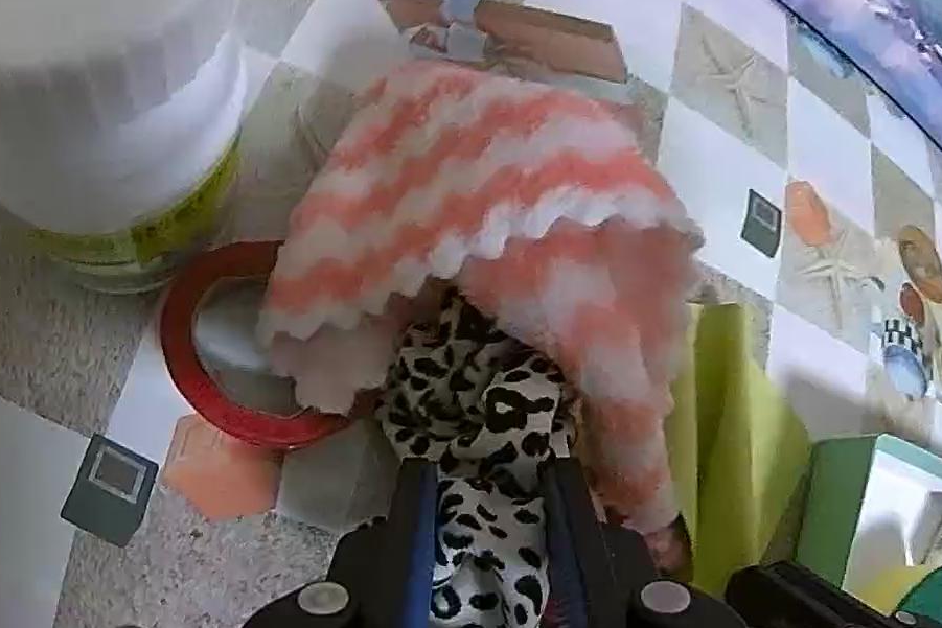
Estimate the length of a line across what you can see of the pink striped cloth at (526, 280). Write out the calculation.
Actual size ≈ 9.8 cm
Opposite edges: (304, 198), (685, 340)
Apparent size = √((685 − 304)² + (340 − 198)²) = 407 px
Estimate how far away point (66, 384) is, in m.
0.140
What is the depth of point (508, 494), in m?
0.133
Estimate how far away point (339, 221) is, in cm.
14.9
